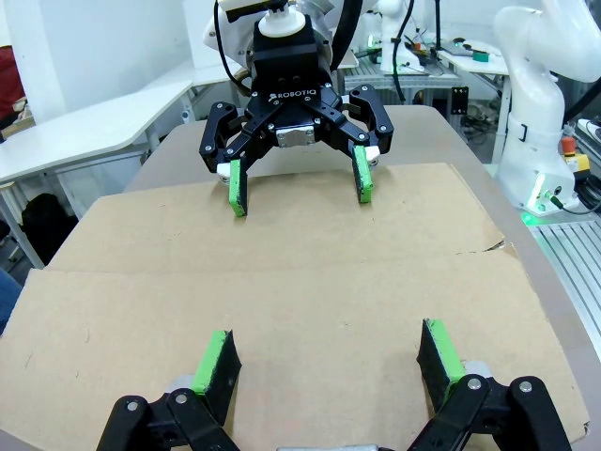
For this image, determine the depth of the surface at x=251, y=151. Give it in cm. The depth is 26.5cm.
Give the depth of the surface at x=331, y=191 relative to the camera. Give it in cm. Roughly 26.2cm.
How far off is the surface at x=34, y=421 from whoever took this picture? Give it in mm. I'd estimate 119mm.
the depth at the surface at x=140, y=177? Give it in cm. The camera is 55.6cm from the surface at x=140, y=177.
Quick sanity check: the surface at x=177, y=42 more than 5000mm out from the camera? nope
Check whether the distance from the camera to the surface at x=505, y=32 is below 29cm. nope
